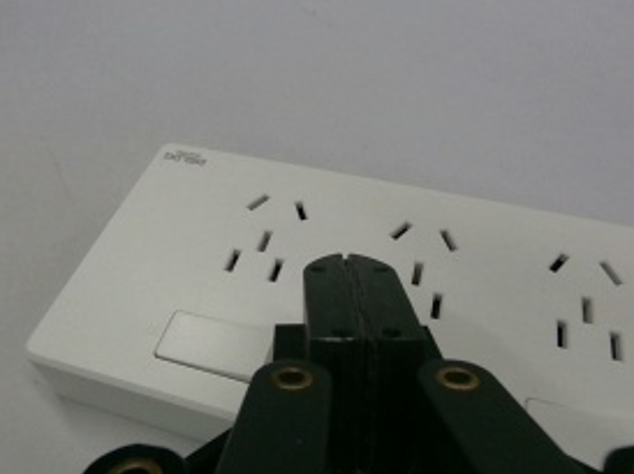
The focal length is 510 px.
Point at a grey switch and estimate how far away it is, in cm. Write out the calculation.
Pixel: (207, 338)
Opposite edges: (206, 370), (219, 321)
Apparent span = sqrt((219 - 206)**2 + (370 - 321)**2) = 51 px
Real span ~ 1.3 cm
Distance = focal length * real span / apparent span = 510 * 1.3 / 51 = 13.0 cm
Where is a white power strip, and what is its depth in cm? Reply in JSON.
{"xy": [507, 322], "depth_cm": 12.7}
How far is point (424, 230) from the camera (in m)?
0.146
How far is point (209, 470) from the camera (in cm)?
6.4
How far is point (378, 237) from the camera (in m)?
0.145
